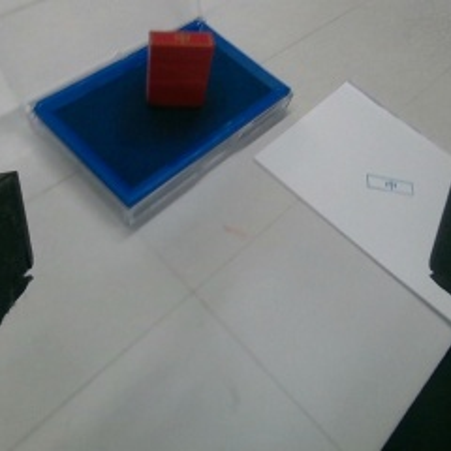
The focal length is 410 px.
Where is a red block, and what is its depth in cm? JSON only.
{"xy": [179, 49], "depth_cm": 20.6}
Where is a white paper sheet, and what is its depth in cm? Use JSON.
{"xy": [359, 164], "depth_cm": 25.6}
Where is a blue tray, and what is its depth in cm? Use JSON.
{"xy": [138, 141], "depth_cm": 22.2}
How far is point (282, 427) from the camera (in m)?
0.18
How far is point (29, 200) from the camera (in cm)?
21.1
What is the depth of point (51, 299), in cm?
18.8
